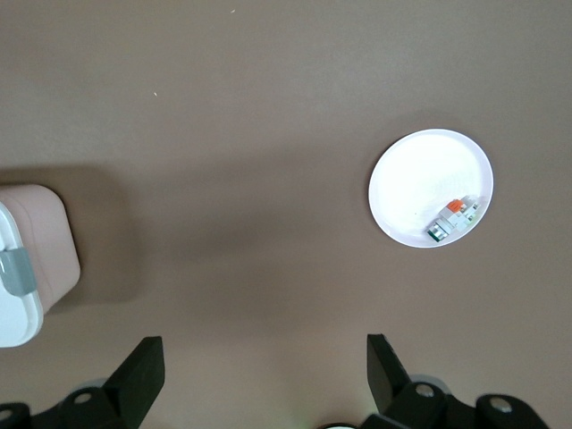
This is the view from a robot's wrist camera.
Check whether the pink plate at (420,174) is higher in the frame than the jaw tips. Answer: Yes
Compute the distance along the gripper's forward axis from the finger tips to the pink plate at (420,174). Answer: 14.8 in
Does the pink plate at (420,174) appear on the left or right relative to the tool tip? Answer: Right
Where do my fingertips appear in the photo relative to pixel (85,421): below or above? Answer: Above
